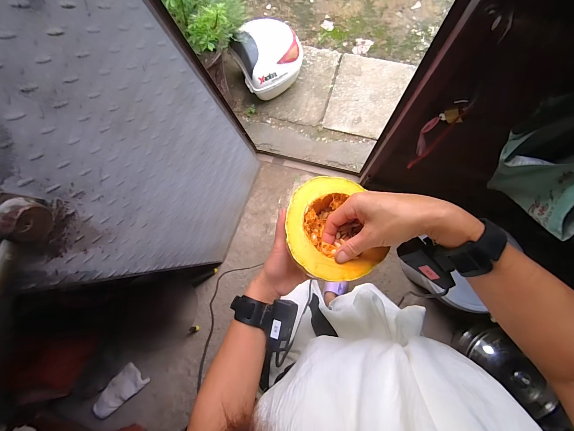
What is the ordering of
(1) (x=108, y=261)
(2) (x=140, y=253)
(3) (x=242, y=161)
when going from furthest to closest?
(3) (x=242, y=161) → (2) (x=140, y=253) → (1) (x=108, y=261)

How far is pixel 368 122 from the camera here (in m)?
1.505

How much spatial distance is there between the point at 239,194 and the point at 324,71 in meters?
0.949

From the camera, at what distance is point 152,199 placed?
71.3 cm

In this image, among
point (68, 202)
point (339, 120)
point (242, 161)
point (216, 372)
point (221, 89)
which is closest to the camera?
point (216, 372)

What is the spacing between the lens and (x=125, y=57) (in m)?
0.490

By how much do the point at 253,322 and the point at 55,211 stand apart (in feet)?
1.347

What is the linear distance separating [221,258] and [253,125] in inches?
31.46

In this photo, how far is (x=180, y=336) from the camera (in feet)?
4.924

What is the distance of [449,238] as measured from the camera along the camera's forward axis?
263mm

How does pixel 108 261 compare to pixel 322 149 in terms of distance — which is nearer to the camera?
pixel 108 261

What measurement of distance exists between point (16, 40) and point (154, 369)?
5.257 ft

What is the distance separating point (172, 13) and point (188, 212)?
810 mm

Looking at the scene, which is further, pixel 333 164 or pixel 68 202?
pixel 333 164

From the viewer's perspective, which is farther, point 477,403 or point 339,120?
point 339,120

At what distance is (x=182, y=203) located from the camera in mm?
854

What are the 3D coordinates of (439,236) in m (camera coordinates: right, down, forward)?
(0.158, 0.022, 0.271)

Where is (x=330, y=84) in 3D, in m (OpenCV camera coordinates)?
(0.265, -0.792, 1.580)

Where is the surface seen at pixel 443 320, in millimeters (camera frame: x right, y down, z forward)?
(785, 526, 1312)

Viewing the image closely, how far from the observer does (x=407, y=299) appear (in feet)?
4.507

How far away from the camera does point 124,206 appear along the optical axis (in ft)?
2.036

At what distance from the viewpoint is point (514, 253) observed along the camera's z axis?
24.5cm

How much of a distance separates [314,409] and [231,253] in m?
1.301
